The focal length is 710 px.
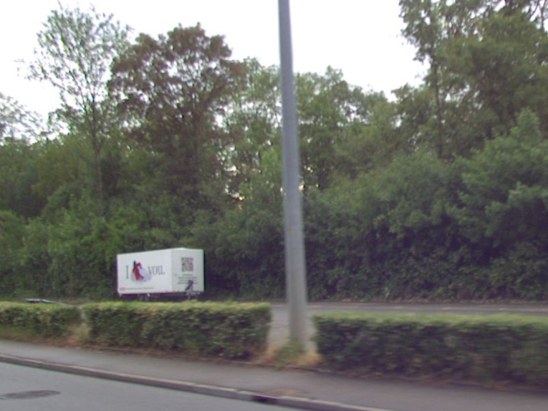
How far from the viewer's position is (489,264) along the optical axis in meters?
28.3

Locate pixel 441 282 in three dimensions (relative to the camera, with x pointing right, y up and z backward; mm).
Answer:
(6997, -3090, -29101)

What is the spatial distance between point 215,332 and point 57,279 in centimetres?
3868

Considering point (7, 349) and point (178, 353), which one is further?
point (7, 349)

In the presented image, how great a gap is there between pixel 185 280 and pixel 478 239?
1905 cm

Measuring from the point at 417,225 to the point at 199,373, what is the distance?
18.5 meters

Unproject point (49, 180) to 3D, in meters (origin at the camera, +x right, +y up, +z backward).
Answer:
(-18.56, 1.91, -63.17)

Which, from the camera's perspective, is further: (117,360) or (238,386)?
(117,360)

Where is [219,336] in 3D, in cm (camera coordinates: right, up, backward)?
(-97, -229, -1287)

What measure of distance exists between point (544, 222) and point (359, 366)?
18.3 metres

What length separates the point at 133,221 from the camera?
4864 cm

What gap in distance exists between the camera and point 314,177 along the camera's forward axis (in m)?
45.1

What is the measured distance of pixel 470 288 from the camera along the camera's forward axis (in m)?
27.7

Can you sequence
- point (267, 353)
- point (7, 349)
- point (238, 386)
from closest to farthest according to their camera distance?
point (238, 386) < point (267, 353) < point (7, 349)

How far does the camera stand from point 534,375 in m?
8.09

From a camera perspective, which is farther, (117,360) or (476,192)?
(476,192)

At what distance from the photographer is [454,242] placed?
29.3 meters

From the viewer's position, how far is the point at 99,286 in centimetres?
4600

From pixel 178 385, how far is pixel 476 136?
26547 mm

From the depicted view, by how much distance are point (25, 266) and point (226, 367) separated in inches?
1692

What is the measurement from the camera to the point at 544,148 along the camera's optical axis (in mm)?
28414

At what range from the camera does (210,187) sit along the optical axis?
4628cm

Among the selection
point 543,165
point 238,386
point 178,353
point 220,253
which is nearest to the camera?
point 238,386
